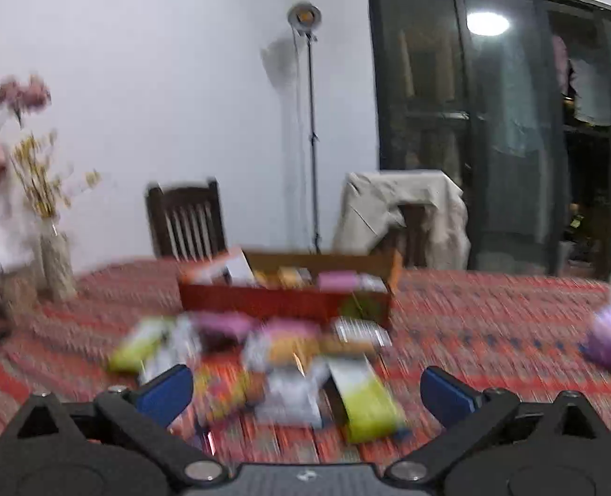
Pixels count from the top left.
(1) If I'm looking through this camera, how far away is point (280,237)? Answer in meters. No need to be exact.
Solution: It's 2.14 m away.
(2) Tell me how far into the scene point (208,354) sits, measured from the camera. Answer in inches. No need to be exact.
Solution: About 16 in from the camera.
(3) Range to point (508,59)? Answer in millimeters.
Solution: About 1919 mm from the camera.
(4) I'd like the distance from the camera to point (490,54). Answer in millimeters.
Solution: I'd say 1937 mm.
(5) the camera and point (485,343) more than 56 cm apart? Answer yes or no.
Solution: no
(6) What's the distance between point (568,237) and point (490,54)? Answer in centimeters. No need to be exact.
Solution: 208 cm
